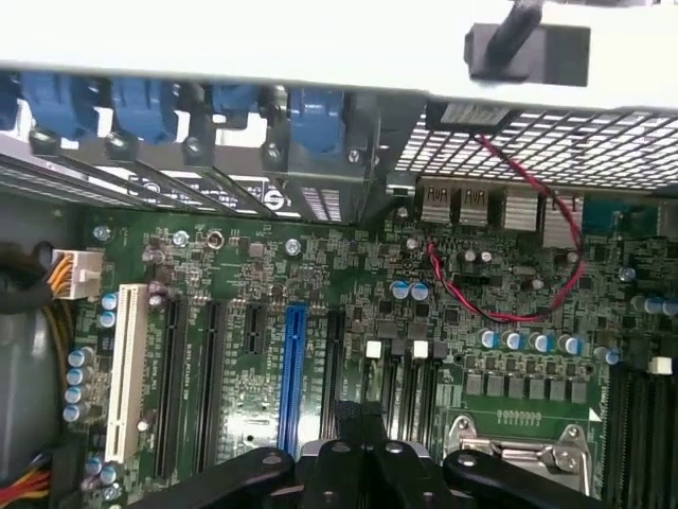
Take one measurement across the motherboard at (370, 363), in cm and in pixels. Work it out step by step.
Real span ≈ 26.6 cm
Edge pixels: (92, 358), (613, 368)
Apparent span = √((613 − 92)² + (368 − 358)²) = 521 px
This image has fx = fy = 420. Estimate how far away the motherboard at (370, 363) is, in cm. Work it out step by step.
Depth = focal length × real span ÷ apparent span = 420 × 26.6 ÷ 521 = 21.4 cm
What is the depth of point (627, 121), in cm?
10.4
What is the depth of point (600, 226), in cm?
20.9
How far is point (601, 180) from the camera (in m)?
0.17
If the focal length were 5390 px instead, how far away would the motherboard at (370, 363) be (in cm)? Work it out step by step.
Depth = focal length × real span ÷ apparent span = 5390 × 26.6 ÷ 521 = 275.2 cm
